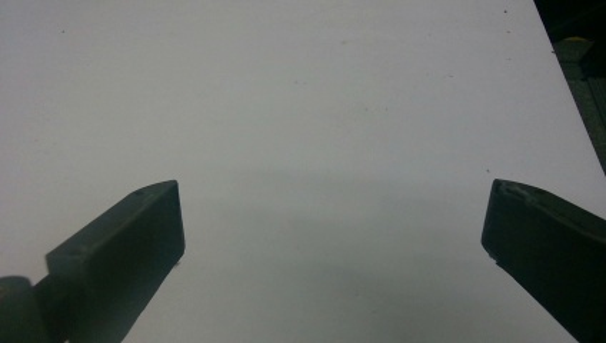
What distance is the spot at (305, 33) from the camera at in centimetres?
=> ~23.9cm
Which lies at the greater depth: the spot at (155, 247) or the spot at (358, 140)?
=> the spot at (358, 140)
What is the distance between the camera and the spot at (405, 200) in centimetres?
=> ~15.6cm
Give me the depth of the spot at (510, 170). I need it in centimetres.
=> ~15.9cm
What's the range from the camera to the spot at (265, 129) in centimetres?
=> ~19.1cm
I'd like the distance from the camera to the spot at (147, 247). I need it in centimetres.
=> ~7.3cm
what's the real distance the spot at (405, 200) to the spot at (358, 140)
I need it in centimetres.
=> ~4.4cm
